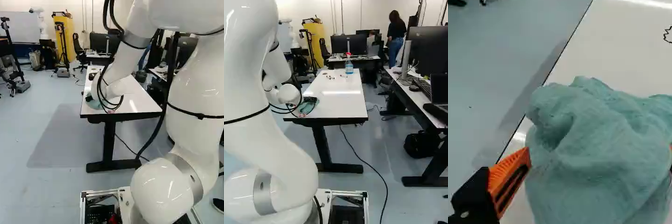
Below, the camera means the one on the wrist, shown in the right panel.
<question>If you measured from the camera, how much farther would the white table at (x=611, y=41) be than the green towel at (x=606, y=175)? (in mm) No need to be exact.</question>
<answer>173 mm</answer>
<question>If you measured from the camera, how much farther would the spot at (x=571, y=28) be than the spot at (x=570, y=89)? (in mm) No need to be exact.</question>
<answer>1425 mm</answer>
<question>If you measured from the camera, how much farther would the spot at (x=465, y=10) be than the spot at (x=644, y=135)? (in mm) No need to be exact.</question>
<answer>1874 mm</answer>
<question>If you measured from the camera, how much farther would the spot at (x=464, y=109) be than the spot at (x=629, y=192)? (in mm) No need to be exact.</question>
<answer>1194 mm</answer>
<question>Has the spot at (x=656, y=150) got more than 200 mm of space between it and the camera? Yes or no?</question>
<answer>no</answer>
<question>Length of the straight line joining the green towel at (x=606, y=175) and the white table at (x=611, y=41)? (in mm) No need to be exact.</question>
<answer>254 mm</answer>
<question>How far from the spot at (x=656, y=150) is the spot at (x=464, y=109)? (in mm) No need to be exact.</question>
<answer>1380 mm</answer>
